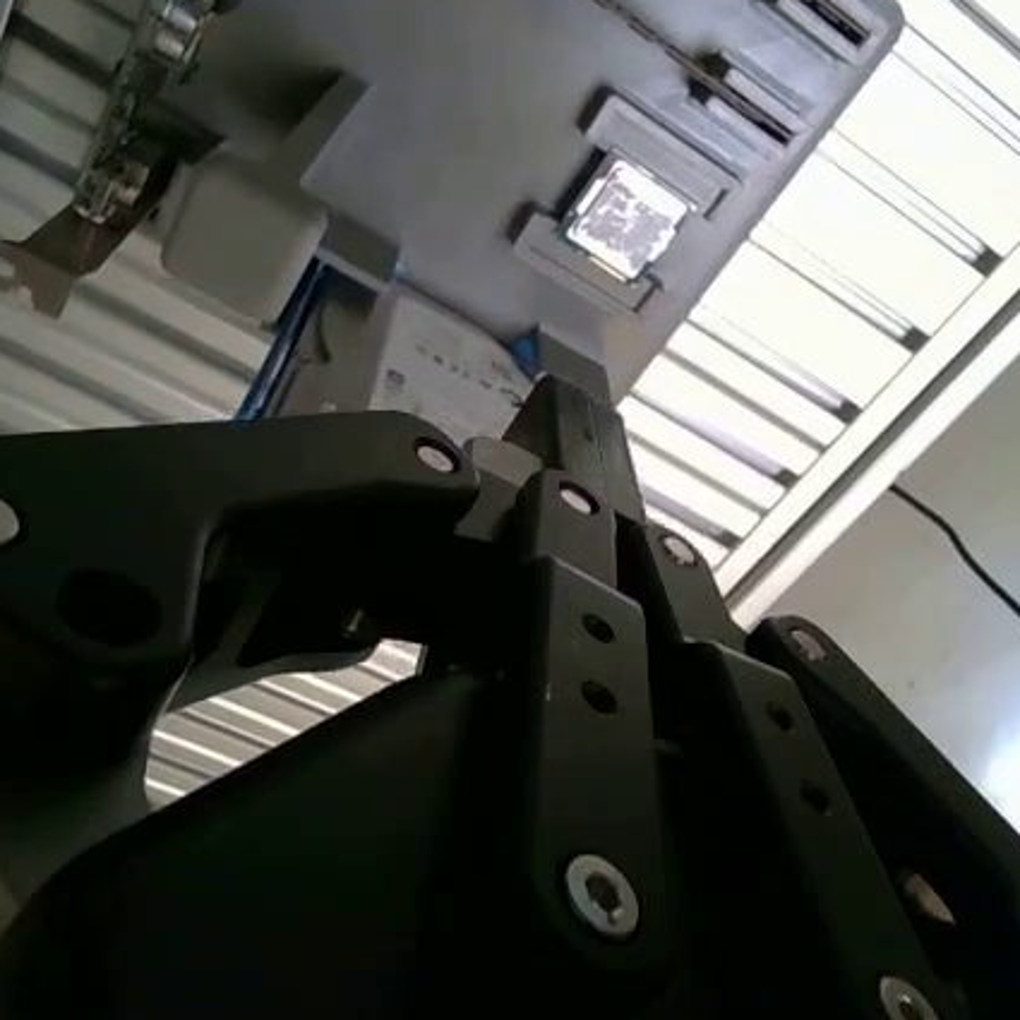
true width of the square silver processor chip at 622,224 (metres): 0.035
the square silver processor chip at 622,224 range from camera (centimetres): 33.5
